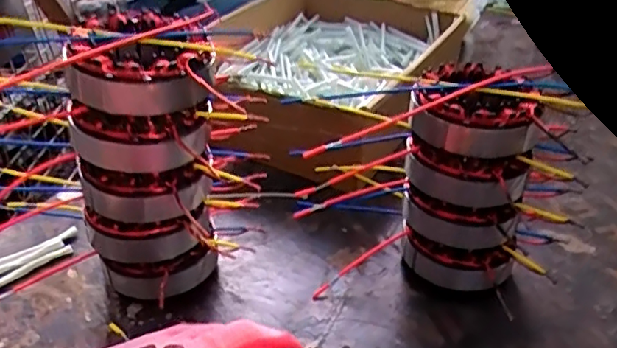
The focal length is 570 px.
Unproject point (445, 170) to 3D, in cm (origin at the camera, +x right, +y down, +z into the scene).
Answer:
(9.2, -0.2, 38.3)

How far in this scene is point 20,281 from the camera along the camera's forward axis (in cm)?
42.8

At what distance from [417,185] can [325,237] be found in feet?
0.369

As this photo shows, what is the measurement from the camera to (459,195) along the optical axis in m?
0.384

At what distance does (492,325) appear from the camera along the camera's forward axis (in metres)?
0.408

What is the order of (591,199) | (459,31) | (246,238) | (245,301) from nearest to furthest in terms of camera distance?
1. (245,301)
2. (246,238)
3. (591,199)
4. (459,31)

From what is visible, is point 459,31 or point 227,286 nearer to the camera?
point 227,286

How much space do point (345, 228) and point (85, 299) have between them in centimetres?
21.8

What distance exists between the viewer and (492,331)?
40.5 centimetres

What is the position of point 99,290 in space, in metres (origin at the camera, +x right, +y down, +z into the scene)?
(-0.158, 0.088, 0.431)

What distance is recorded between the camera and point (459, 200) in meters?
0.384

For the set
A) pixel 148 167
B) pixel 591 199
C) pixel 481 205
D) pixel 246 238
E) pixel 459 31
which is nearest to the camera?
pixel 148 167

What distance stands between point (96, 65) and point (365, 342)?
9.94 inches

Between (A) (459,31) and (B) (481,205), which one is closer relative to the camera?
(B) (481,205)

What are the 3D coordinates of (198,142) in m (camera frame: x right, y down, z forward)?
(-0.070, -0.020, 0.361)

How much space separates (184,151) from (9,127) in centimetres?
88.0

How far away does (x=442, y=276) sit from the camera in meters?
0.434

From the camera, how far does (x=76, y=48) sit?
0.333 m

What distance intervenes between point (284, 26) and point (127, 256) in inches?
18.04

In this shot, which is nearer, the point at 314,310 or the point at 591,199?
the point at 314,310

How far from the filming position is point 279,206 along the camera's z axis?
0.517 m

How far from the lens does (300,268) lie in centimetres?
45.6

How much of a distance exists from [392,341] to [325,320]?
0.050m
